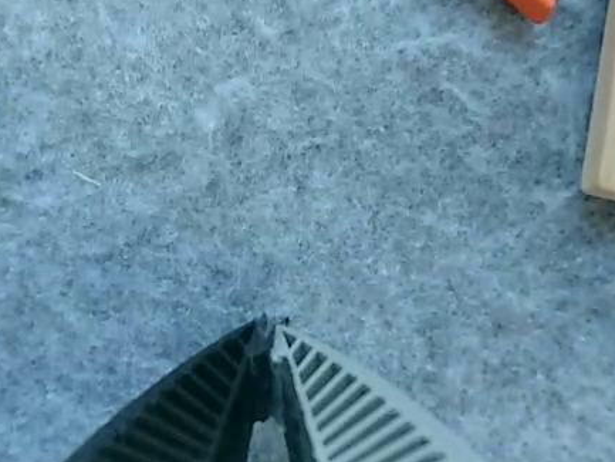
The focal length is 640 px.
The camera is separated from point (526, 44) by 5 inches.
The Euclidean distance from point (510, 22) to point (36, 223) measures 4 inches.
Going straight from point (568, 233) to point (240, 347) covers 3 inches.
Point (43, 317) lies at a distance from point (188, 14) of about 3 inches.
The distance from the camera to point (510, 22) comes out to 5 inches.
The distance from the camera to point (568, 233) comes out to 5 inches.
From the lens, point (43, 317) is about 5 inches away.
